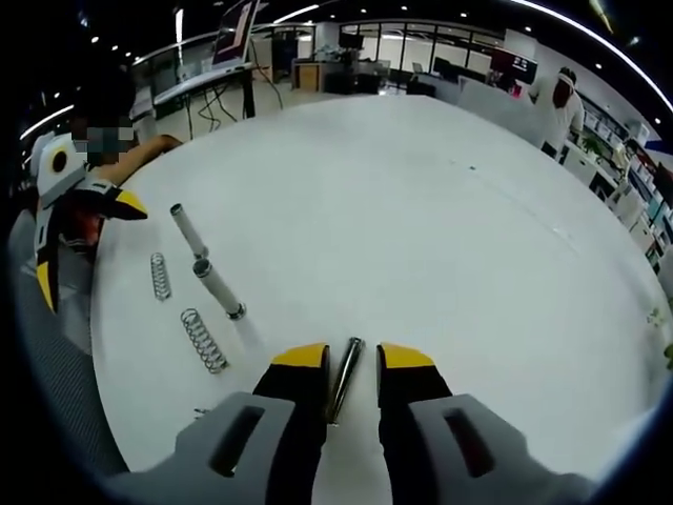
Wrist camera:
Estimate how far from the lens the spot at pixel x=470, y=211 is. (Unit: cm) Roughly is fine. Somewhere near 23 cm.
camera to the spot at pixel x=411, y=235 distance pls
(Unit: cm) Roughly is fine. 20 cm, roughly.
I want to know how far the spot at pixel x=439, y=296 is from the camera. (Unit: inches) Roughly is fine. 6 in.
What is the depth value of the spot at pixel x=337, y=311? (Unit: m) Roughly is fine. I'd estimate 0.15 m.
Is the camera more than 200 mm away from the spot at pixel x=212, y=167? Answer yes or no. Yes.
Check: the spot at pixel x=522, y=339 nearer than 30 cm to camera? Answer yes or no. Yes.
